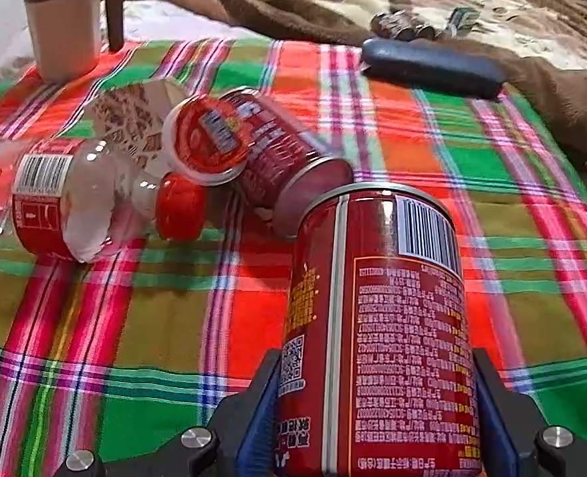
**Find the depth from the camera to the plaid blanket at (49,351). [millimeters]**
About 162 mm

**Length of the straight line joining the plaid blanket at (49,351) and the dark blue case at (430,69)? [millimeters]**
About 375 mm

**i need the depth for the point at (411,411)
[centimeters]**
About 7.3 cm

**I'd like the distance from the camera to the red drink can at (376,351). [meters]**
About 0.081 m

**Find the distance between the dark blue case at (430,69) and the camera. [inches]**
About 13.9 in

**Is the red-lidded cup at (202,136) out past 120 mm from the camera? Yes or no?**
Yes

